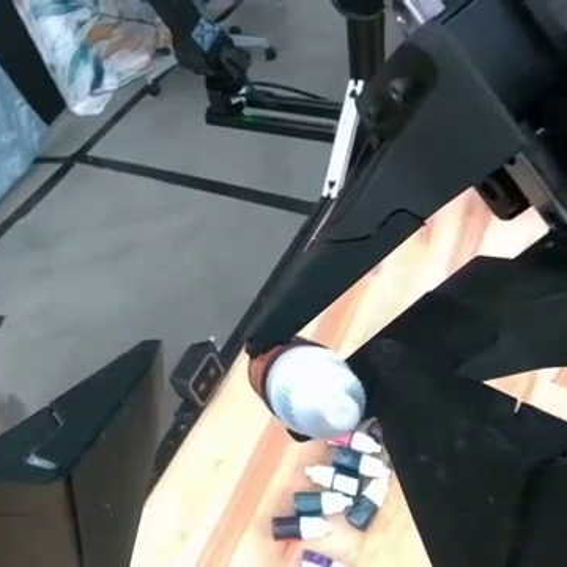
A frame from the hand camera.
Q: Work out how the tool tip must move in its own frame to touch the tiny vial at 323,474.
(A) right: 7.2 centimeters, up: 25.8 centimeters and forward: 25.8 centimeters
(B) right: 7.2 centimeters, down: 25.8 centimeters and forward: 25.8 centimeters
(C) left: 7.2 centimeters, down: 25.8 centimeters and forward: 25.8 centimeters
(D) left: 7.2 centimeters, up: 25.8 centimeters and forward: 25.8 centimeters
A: (B) right: 7.2 centimeters, down: 25.8 centimeters and forward: 25.8 centimeters
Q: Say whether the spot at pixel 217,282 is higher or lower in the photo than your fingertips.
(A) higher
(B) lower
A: (A) higher
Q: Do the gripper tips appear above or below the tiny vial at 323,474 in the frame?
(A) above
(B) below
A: (A) above
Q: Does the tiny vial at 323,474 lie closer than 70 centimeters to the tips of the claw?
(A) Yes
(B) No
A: (A) Yes
